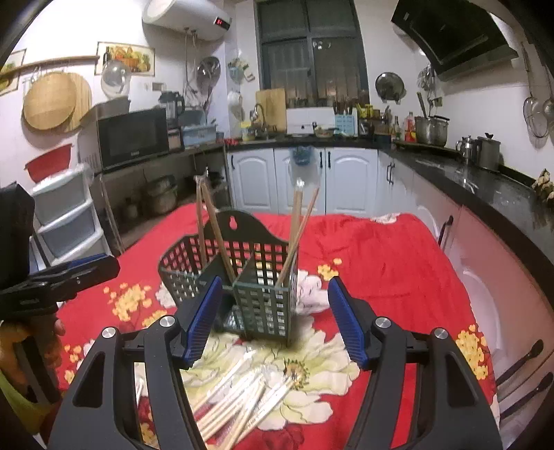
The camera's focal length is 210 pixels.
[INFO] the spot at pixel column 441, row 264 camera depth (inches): 13.2
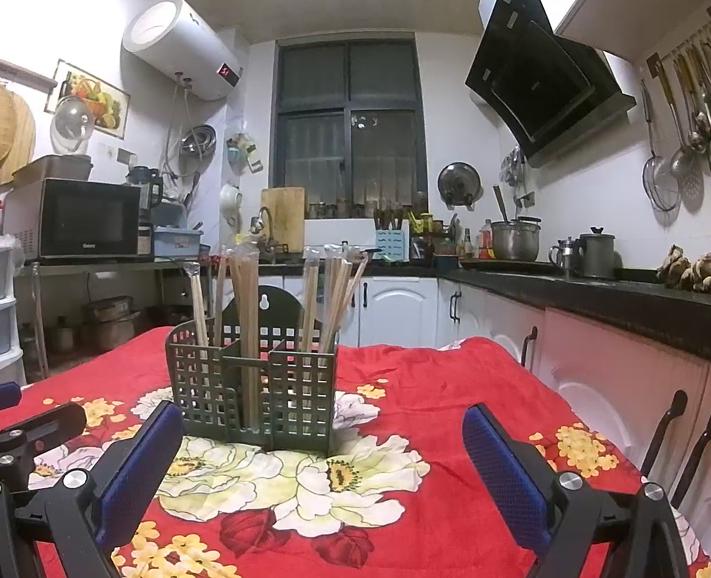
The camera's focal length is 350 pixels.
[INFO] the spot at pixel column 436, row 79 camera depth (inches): 89.3
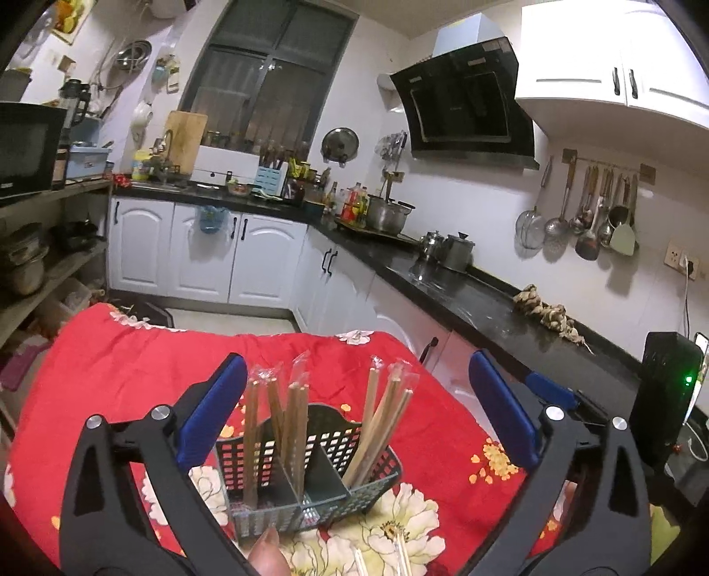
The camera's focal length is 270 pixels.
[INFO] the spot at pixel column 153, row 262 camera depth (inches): 51.8
